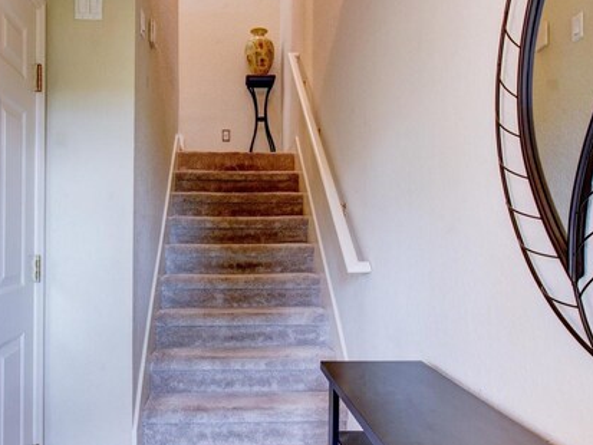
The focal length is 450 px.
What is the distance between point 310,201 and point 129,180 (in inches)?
61.5

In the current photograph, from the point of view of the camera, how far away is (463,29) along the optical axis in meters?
1.19

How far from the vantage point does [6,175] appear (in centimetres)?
133

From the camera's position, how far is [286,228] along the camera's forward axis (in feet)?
10.0

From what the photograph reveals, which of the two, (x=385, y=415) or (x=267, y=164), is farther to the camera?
(x=267, y=164)

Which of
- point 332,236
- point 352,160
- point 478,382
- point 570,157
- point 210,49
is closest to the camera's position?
point 570,157

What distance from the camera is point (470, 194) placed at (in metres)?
1.15

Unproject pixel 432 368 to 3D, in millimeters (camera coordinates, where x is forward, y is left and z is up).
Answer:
(1265, -362, -399)

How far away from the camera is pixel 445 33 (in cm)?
128

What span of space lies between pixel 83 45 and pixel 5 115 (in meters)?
0.50

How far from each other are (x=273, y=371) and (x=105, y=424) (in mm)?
836

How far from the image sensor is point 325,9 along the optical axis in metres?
2.67

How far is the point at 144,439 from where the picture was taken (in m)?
1.82

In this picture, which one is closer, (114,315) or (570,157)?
(570,157)

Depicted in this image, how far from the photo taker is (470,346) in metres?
1.12

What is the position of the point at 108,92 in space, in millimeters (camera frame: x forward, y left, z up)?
(1683, 731, 501)

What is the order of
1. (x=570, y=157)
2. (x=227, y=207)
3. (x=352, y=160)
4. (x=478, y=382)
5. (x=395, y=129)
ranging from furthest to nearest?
1. (x=227, y=207)
2. (x=352, y=160)
3. (x=395, y=129)
4. (x=478, y=382)
5. (x=570, y=157)

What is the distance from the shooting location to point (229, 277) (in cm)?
259

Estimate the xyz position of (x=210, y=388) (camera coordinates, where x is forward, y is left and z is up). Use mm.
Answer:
(2122, 427, -814)

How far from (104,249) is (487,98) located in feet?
4.43

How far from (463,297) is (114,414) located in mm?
1341

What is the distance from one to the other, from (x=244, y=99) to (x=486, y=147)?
417 centimetres

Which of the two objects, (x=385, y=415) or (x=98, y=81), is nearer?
(x=385, y=415)
